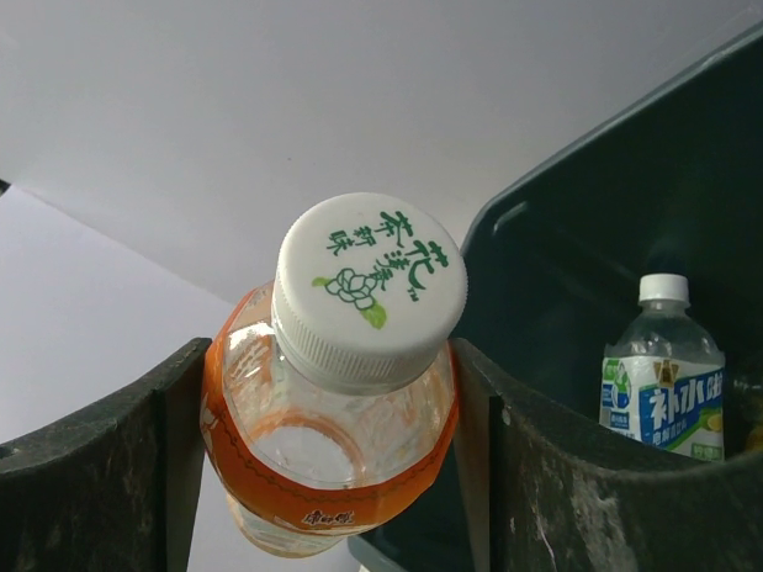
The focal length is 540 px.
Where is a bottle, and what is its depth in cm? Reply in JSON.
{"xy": [327, 418], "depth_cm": 10.8}
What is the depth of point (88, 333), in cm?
100.4
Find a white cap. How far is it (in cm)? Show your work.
Location: (371, 275)
Edges: (353, 393), (385, 196)
Apparent span = √((385 − 353)² + (393 − 196)²) = 200 px
Actual span ≈ 3.6 cm
Depth = focal length × actual span / apparent span = 540 × 3.6 / 200 = 9.7 cm
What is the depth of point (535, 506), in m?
0.076
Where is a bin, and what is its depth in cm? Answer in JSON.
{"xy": [711, 189], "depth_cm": 31.5}
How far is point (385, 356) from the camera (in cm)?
8.5
